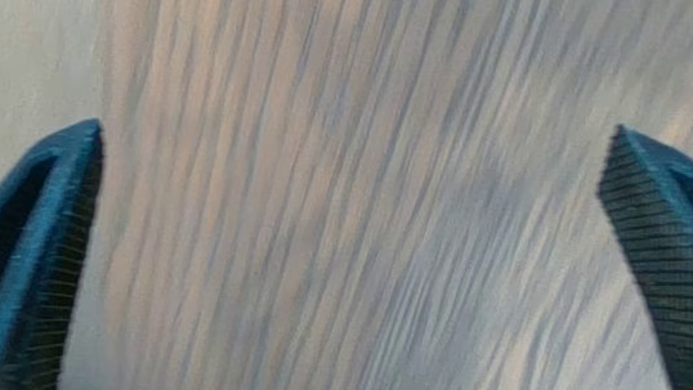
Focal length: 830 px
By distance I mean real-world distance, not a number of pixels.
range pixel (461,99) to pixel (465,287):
0.069 m
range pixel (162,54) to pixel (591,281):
0.155 m
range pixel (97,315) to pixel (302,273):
0.126 m
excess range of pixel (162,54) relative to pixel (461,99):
0.037 m
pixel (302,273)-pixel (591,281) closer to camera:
pixel (591,281)
